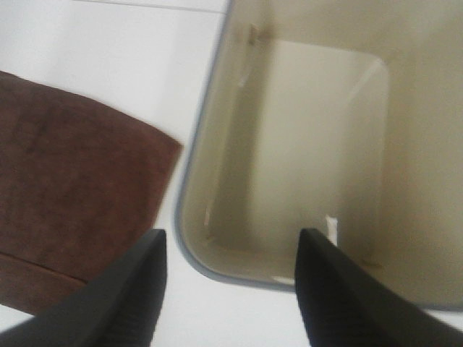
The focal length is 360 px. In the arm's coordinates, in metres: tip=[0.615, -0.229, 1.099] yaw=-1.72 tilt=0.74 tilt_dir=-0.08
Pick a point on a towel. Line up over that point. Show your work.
Towel: pixel (66, 181)
Spot straight below the gripper: (240, 285)
Offset right in the picture ≈ -0.198 m
Offset up in the picture ≈ 0.114 m
Picture right, in the arm's axes = (cos(yaw), sin(yaw)) = (cos(-1.72), sin(-1.72)) = (-0.149, -0.989)
Picture up, in the arm's axes = (-sin(yaw), cos(yaw)) = (0.989, -0.149)
Move = offset right × picture right + offset up × picture up = -0.198 × (-0.149, -0.989) + 0.114 × (0.989, -0.149) = (0.142, 0.179) m
Target = tip + move = (0.615, -0.229) + (0.142, 0.179) = (0.757, -0.050) m
Distance to move = √(0.142² + 0.179²) = 0.228 m
Lined up before the move (within 0.02 m)? 0.228 ≥ 0.02, so no
